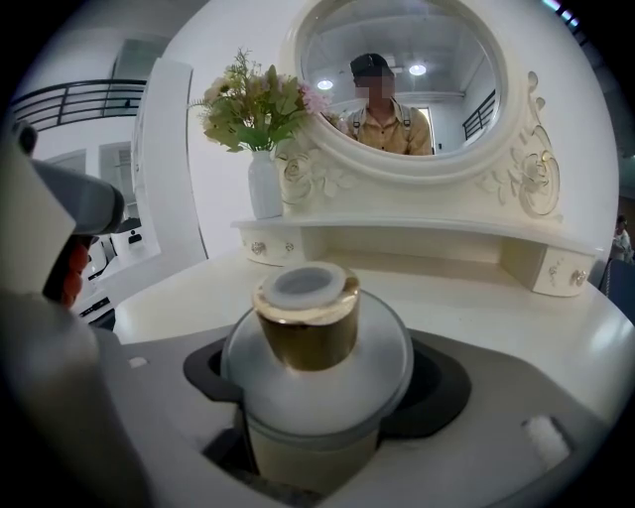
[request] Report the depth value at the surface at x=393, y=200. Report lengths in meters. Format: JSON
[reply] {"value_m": 0.254}
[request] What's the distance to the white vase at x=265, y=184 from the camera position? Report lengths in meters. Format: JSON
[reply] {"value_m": 0.247}
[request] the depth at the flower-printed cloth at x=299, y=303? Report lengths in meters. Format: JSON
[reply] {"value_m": null}
